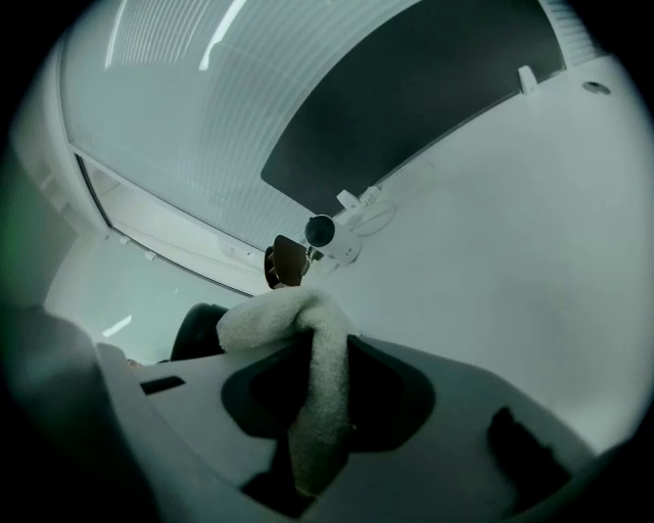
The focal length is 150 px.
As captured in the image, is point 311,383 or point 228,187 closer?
point 311,383

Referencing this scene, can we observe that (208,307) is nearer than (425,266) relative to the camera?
Yes

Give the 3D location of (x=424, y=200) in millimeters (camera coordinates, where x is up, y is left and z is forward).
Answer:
(103, -161, 230)

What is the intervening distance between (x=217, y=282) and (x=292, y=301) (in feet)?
5.25

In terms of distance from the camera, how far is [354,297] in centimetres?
26.8

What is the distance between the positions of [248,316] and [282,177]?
0.37m

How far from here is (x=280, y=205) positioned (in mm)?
504

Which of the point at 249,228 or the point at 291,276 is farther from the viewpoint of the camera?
the point at 249,228

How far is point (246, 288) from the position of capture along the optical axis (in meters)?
1.52

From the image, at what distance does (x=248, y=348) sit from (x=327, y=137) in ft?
1.21

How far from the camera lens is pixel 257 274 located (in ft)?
5.79

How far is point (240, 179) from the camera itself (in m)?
0.42

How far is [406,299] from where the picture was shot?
0.19 metres

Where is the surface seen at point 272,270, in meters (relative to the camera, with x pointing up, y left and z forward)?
(-0.030, 0.190, 0.490)

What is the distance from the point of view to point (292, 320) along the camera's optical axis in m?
0.09

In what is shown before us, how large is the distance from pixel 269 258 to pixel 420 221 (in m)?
0.46

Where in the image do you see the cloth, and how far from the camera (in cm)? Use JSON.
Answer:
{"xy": [319, 399], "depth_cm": 7.6}

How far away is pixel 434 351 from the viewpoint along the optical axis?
13.3cm
